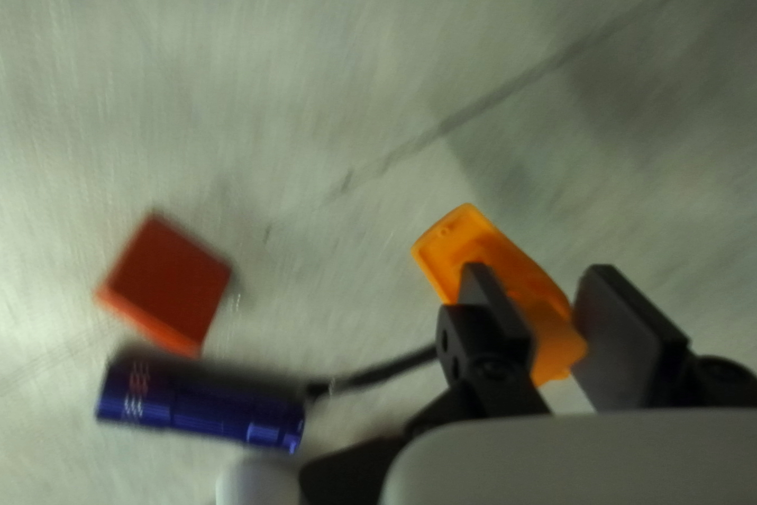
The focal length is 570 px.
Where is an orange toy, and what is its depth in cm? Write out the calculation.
Position in the image: (163, 286)
Edge pixels: (122, 254), (212, 317)
Size in the image = √((212 − 122)² + (317 − 254)²) = 110 px
True size ≈ 4.0 cm
Depth = focal length × true size ÷ size in the image = 570 × 4.0 ÷ 110 = 20.7 cm
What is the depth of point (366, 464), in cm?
10.3
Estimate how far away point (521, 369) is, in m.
0.116
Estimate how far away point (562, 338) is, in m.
0.151
